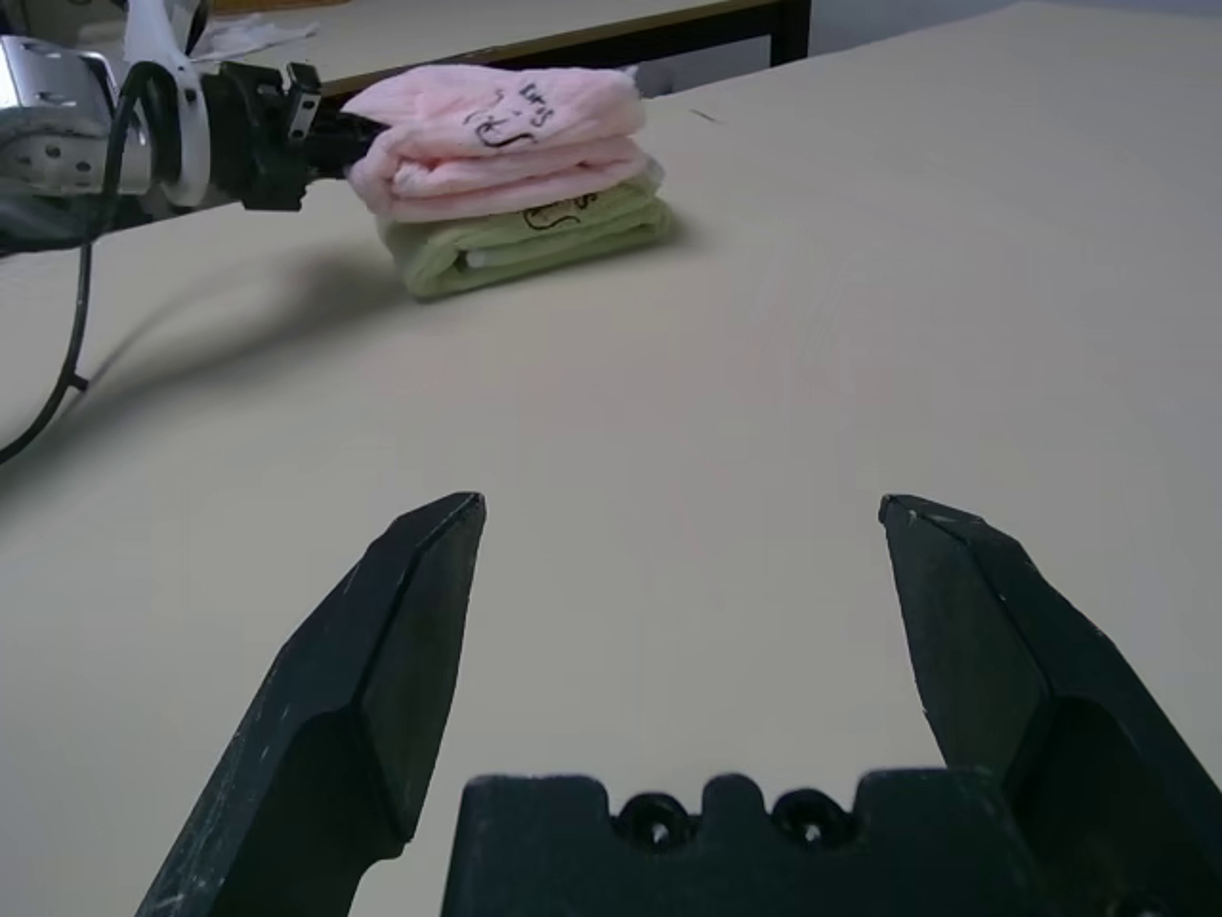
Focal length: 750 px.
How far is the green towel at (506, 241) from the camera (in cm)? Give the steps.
Actual size: about 17.7 cm
Edges: (396, 262), (668, 212)
Size in the image = sqrt((668 - 396)^2 + (262 - 212)^2) = 277 px
Distance = focal length * actual size / size in the image = 750 * 17.7 / 277 = 47.9 cm
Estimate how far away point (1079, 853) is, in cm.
7.5
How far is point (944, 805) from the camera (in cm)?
6.1
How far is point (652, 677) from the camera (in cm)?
21.9
